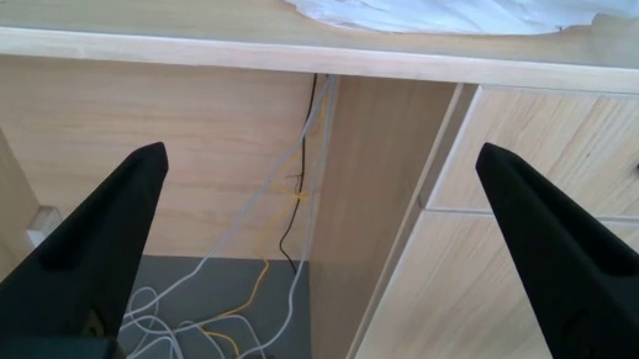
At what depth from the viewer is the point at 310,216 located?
3.679 ft

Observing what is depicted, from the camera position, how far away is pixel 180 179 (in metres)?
1.027

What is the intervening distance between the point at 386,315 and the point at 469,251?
0.152m

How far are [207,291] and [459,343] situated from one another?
2.612 feet

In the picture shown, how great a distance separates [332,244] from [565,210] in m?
0.745

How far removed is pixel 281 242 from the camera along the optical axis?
47.65 inches

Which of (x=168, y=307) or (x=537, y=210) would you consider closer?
(x=537, y=210)

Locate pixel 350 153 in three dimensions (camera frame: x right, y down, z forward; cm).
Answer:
(5.2, -4.5, 69.2)

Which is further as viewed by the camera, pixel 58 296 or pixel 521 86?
pixel 521 86

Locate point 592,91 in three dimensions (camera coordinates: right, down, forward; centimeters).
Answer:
(18.7, -6.0, 28.8)

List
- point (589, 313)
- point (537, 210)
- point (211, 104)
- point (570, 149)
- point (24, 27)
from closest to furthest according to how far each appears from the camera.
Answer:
1. point (589, 313)
2. point (537, 210)
3. point (24, 27)
4. point (570, 149)
5. point (211, 104)

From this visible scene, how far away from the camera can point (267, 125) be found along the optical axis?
92.2 cm

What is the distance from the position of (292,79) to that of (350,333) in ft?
1.656

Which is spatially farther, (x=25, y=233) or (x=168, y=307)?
(x=168, y=307)

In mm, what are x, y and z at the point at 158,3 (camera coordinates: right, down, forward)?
(-117, -129, 287)

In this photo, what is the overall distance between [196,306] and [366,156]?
2.636ft

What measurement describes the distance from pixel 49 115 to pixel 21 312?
985mm

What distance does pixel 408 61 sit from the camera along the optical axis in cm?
26.3

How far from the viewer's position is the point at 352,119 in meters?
0.702

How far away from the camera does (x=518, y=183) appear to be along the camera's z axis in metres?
0.117

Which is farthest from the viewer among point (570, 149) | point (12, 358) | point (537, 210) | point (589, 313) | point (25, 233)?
point (25, 233)

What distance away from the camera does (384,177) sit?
19.66 inches

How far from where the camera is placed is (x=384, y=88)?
52.0 centimetres
